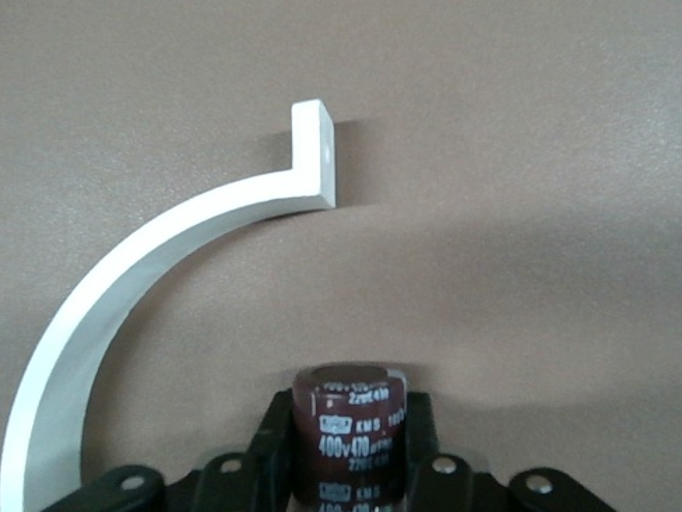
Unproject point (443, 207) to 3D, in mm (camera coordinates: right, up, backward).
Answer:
(30, 14, -157)

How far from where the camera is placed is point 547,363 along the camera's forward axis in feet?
0.507

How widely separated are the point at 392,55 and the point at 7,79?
116 mm

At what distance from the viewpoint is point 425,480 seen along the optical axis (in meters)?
0.113

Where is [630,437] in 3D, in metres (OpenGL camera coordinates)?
(0.085, -0.053, -0.153)

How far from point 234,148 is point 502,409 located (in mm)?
110

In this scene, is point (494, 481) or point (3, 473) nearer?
point (494, 481)

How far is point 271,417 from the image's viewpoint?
0.486 feet

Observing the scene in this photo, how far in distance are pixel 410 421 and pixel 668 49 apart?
130mm

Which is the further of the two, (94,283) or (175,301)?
(175,301)

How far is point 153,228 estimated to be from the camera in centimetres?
13.9

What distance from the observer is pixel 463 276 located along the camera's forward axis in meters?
0.156

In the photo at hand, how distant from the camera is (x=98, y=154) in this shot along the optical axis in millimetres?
167

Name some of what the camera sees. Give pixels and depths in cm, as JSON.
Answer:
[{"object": "white curved bracket", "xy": [101, 302], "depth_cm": 14.5}, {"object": "capacitor", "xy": [350, 427], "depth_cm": 12.9}]

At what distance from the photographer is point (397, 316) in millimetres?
159

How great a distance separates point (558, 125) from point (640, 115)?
2.4 cm

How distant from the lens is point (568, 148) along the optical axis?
0.153 metres

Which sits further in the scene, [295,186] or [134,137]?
[134,137]
